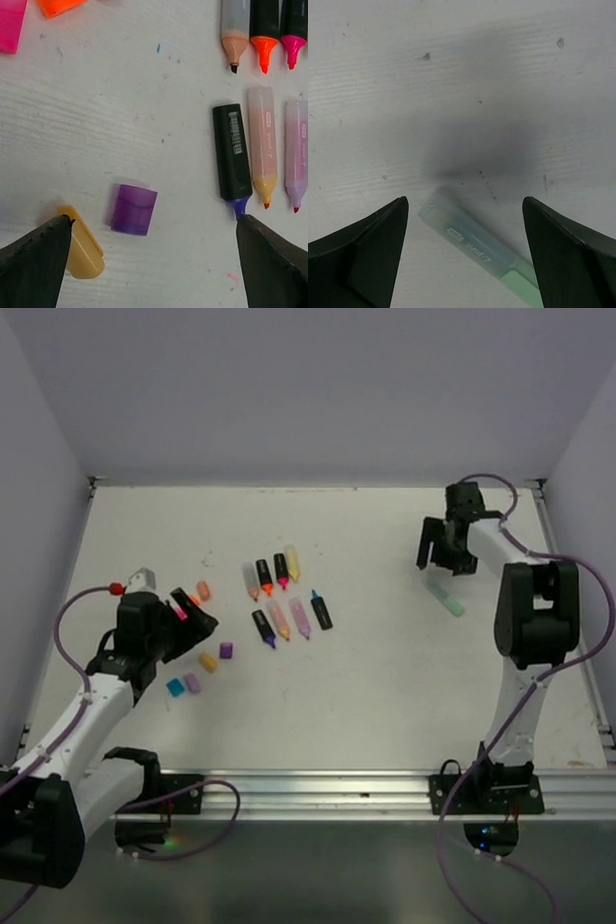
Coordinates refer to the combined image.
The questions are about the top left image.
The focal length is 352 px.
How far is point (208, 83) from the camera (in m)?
0.268
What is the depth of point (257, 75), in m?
0.296
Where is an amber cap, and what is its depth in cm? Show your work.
Location: (84, 253)
Edge pixels: (76, 209), (88, 278)
Apparent size = √((88 − 76)² + (278 − 209)²) = 70 px
Physical size ≈ 4.2 cm
Depth = focal length × physical size ÷ apparent size = 352 × 4.2 ÷ 70 = 21.1 cm
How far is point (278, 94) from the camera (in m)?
0.313
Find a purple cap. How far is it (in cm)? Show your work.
Location: (133, 208)
Edge pixels: (128, 234), (137, 187)
Apparent size = √((137 − 128)² + (234 − 187)²) = 48 px
Physical size ≈ 3.1 cm
Depth = focal length × physical size ÷ apparent size = 352 × 3.1 ÷ 48 = 22.7 cm
